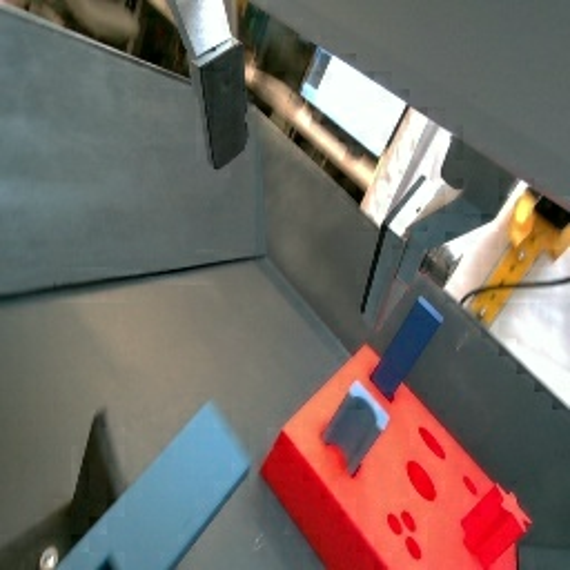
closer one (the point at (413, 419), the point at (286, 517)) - the point at (286, 517)
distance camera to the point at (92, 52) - 15.8 inches
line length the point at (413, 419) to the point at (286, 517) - 7.9 inches
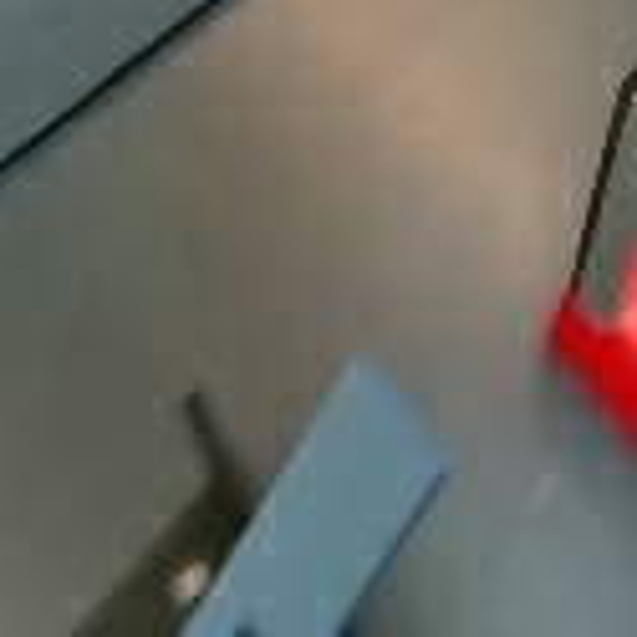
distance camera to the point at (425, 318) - 14.9 inches
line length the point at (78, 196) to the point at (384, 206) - 6.0 inches
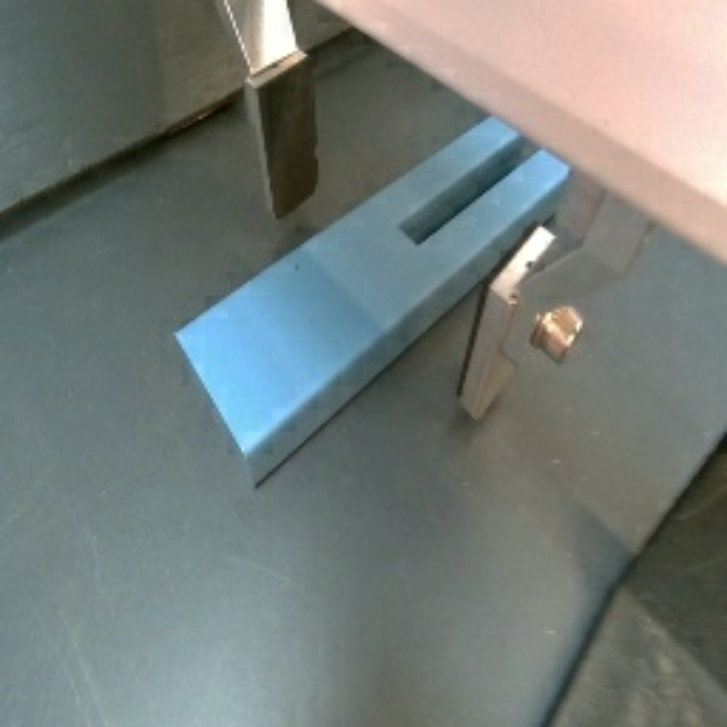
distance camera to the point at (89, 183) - 7.1 inches
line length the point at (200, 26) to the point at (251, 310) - 4.9 inches
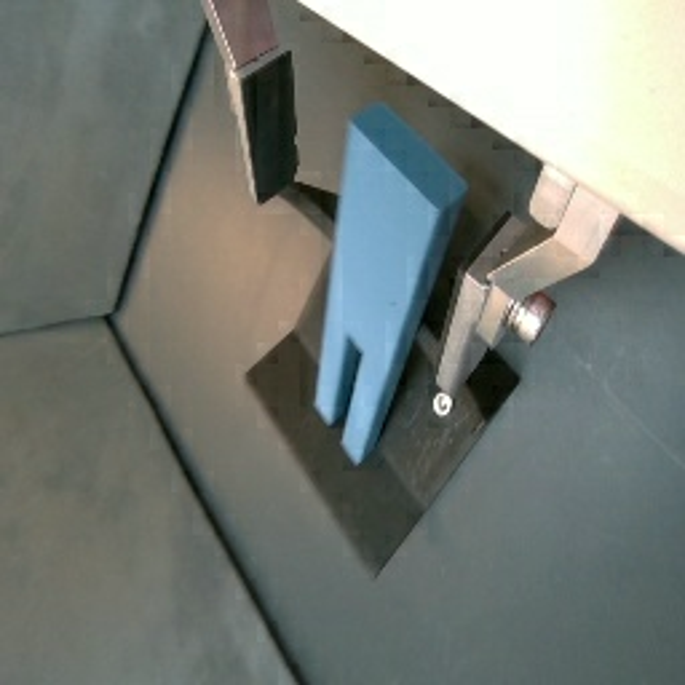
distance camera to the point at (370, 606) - 10.7 inches
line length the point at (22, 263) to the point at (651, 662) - 19.4 inches
